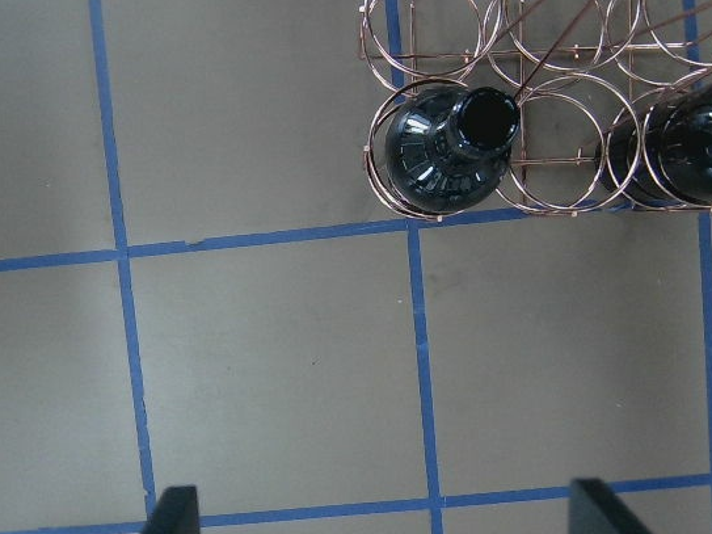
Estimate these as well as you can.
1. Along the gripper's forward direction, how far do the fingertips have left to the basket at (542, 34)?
That'd be 344 millimeters.
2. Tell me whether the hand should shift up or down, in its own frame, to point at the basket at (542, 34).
It's up in the gripper's frame.
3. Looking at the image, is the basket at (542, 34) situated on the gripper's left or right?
Right.
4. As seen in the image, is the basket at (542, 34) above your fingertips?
Yes.
